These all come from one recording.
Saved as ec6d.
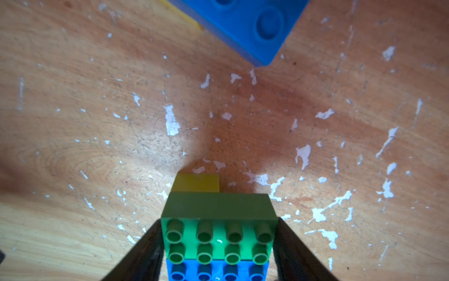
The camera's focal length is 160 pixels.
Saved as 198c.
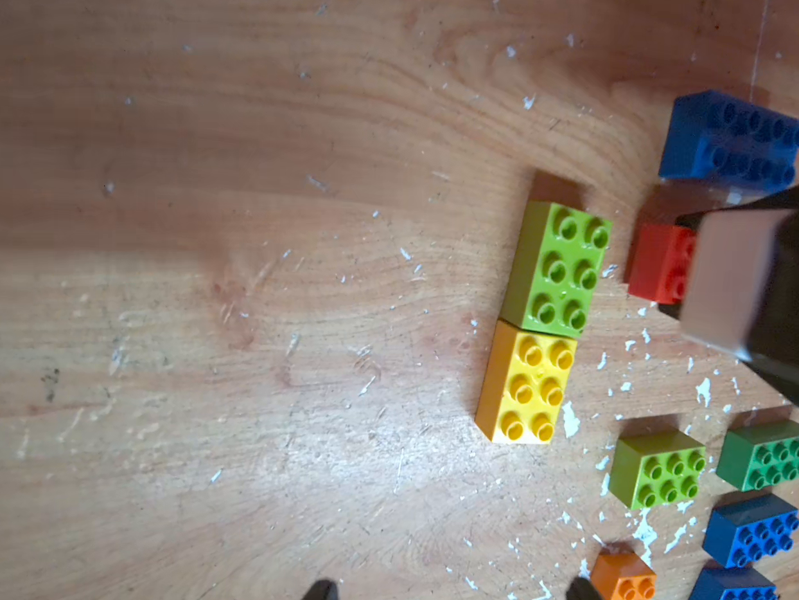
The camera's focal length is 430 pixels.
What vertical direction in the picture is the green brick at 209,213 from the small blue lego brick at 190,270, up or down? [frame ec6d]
Up.
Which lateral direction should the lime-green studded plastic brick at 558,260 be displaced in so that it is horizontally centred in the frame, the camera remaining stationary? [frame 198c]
Left.
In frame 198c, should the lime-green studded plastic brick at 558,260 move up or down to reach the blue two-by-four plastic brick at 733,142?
Up.
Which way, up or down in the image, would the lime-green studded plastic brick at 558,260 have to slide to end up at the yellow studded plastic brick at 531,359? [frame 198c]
Down.
